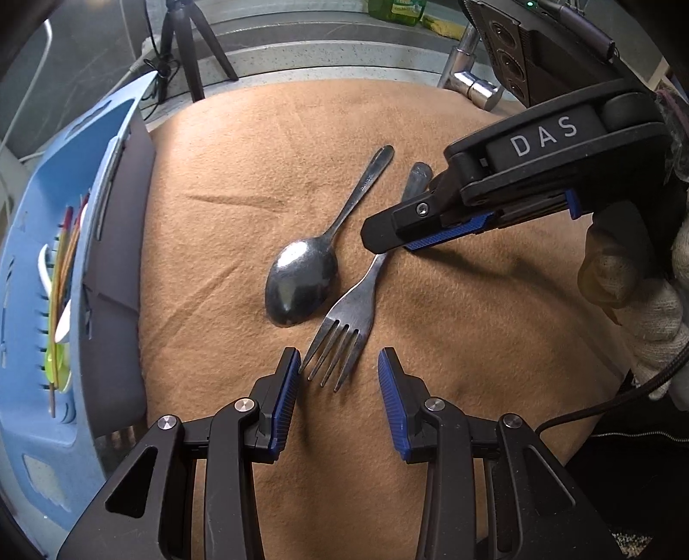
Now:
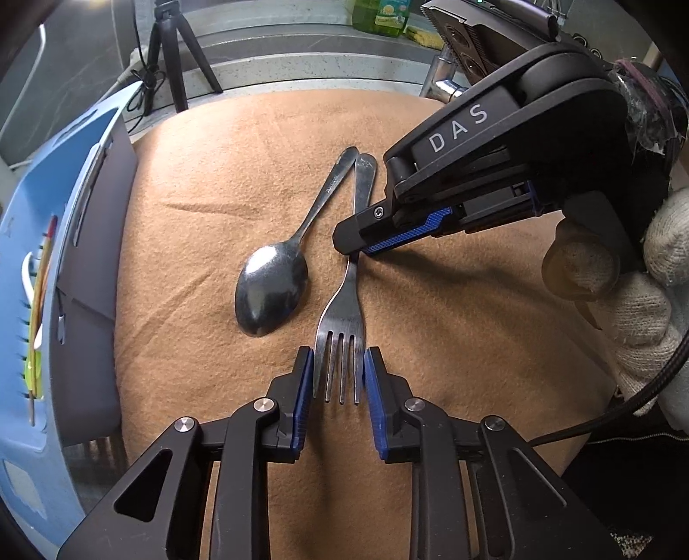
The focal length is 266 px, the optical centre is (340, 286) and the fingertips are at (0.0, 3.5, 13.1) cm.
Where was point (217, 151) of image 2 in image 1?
[238, 142]
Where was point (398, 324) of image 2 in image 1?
[418, 316]
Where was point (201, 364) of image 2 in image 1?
[230, 354]
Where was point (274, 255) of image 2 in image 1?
[306, 250]
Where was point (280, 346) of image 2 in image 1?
[306, 334]
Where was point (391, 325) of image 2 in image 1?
[412, 318]
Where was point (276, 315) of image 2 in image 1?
[305, 307]
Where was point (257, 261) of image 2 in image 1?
[289, 256]
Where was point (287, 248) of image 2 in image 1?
[319, 244]
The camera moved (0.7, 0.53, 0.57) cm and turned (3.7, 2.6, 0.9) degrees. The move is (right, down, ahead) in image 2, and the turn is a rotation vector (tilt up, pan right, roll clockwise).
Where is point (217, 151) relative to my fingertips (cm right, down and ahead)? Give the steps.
Same point in image 1: (238, 142)
Lens distortion: significant, but it mostly cancels in the depth
Without the rotation = (238, 142) rotated by (-3.7, -2.6, -0.9) degrees = (225, 163)
Disparity in y = 163 - 151 = 12 px
Pixels from centre = 163 - 286 = -123 px
Depth = (focal length · move down - pixels from centre · move ahead) / disparity = (266 · 0.53 - (-123) · 0.57) / 12 = (140.98 - (-70.11)) / 12 = 211.09 / 12 = 17.6 cm
Right of the camera ≈ -9.8 cm
Down from the camera ≈ -10.8 cm
From the fingertips = (right, down, depth) - fingertips = (-9.8, -10.8, 17.6) - (0.0, 3.5, 13.1) = (-9.8, -14.3, 4.5) cm
If I closed now, would that point be between the fingertips? no
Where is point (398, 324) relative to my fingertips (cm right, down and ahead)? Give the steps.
Same point in image 1: (418, 316)
Lens distortion: small
Without the rotation = (418, 316) rotated by (-3.7, -2.6, -0.9) degrees = (406, 332)
Disparity in x = 406 - 398 = 8 px, too small to triangulate
Estimated depth ≈ 13.7 cm
Right of the camera = (x - centre x) · depth / focal length = (398 - 340) · 13.7 / 266 = 3.0 cm
Down from the camera = (y - centre y) · depth / focal length = (324 - 286) · 13.7 / 266 = 2.0 cm
From the fingertips = (right, down, depth) - fingertips = (3.0, 2.0, 13.7) - (0.0, 3.5, 13.1) = (3.0, -1.5, 0.6) cm
If I closed now, would that point be between the fingertips? maybe
